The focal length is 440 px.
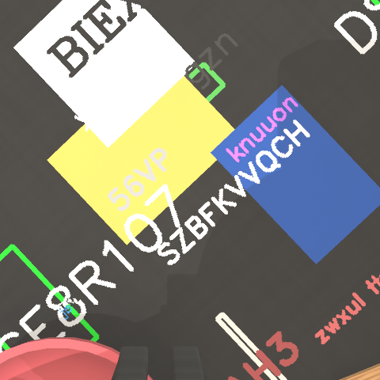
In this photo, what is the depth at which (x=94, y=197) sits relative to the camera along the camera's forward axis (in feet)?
0.542

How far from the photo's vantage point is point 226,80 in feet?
0.546

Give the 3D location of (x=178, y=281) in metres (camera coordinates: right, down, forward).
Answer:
(-0.004, 0.034, 0.166)

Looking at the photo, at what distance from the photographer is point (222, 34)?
6.54 inches

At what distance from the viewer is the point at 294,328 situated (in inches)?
6.59

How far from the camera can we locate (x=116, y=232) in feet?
0.543

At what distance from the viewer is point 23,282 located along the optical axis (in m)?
0.165

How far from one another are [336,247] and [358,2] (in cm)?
9.1

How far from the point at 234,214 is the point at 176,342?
2.08 inches

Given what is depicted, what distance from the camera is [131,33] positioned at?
16.5 centimetres

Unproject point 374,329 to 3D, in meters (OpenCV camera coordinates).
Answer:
(0.068, 0.052, 0.168)

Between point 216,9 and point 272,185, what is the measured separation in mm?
69

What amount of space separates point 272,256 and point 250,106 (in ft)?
0.186

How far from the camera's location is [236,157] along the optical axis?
16.7cm

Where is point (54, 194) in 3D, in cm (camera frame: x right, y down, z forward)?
(-5.1, 0.2, 16.5)

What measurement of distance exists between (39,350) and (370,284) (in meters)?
0.122

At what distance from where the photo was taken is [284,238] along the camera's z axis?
0.549 feet
